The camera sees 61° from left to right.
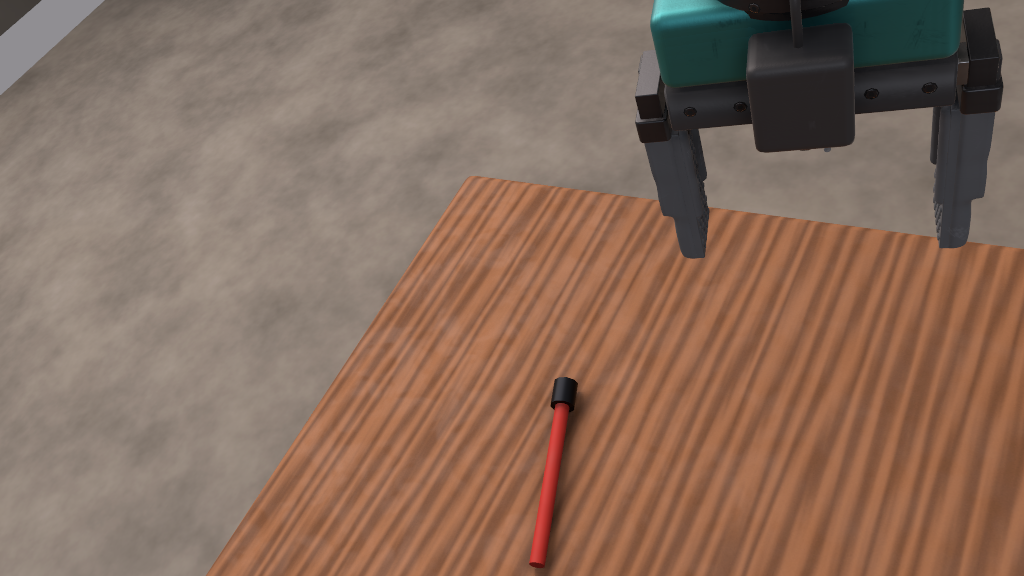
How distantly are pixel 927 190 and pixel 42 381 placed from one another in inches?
95.94

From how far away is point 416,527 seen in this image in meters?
0.946

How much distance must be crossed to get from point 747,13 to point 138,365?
2.475 metres

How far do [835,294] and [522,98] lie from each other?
1882mm

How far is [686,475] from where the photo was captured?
2.927ft

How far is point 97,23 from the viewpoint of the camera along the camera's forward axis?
4061mm

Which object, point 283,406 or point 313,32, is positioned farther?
point 313,32

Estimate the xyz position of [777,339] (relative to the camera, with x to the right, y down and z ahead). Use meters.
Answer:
(0.292, 0.057, 0.963)

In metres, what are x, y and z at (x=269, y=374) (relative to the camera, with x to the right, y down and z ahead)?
(-0.634, 0.226, 2.290)

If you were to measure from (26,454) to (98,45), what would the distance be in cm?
223.3

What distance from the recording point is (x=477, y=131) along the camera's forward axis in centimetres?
269.2

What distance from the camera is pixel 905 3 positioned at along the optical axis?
0.267 metres

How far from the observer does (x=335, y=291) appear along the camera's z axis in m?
2.419

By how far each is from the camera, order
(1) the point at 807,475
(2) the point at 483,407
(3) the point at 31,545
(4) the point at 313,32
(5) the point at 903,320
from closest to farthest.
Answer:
(1) the point at 807,475
(5) the point at 903,320
(2) the point at 483,407
(3) the point at 31,545
(4) the point at 313,32

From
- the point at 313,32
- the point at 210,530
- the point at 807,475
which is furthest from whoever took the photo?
the point at 313,32

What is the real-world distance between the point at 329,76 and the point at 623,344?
95.33 inches

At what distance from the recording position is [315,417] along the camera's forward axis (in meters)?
1.086

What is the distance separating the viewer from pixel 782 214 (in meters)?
2.126

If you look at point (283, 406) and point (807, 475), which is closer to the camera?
point (807, 475)

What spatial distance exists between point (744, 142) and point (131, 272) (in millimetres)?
1893

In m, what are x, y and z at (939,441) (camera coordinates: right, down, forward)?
(0.409, 0.147, 0.838)

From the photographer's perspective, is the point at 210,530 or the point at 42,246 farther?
the point at 42,246

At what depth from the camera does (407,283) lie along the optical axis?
3.905 ft
